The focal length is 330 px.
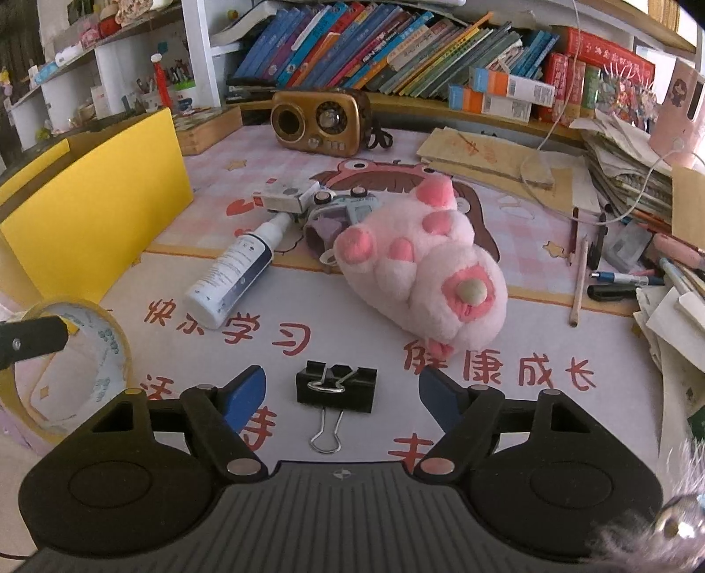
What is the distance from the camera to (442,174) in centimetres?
36.9

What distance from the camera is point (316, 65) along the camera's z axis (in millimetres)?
521

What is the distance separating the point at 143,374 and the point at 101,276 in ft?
0.385

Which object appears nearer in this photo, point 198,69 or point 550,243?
point 550,243

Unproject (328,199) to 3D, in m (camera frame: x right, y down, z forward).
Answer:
(-0.009, -0.073, 0.249)

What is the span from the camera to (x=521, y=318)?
0.211 m

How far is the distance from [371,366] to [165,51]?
110.7 centimetres

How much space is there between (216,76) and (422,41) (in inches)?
15.81

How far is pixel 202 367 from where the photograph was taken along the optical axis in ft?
0.641

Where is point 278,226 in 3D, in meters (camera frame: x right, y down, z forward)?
(-0.050, -0.054, 0.259)

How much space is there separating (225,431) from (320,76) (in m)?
0.648

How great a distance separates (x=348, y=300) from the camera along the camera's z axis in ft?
0.755

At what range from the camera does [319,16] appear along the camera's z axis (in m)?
0.442

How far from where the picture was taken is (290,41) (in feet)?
1.615

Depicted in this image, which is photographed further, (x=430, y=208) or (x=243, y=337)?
(x=243, y=337)

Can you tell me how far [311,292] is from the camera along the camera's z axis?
0.238 m

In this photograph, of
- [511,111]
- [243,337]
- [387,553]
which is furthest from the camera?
[511,111]

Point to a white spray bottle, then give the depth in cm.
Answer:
[236, 273], 21.5 cm

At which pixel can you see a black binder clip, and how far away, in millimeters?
(335, 390), 165 millimeters

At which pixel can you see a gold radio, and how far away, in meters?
[321, 121], 0.373 meters

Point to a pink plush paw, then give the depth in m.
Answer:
[422, 261], 0.169 m
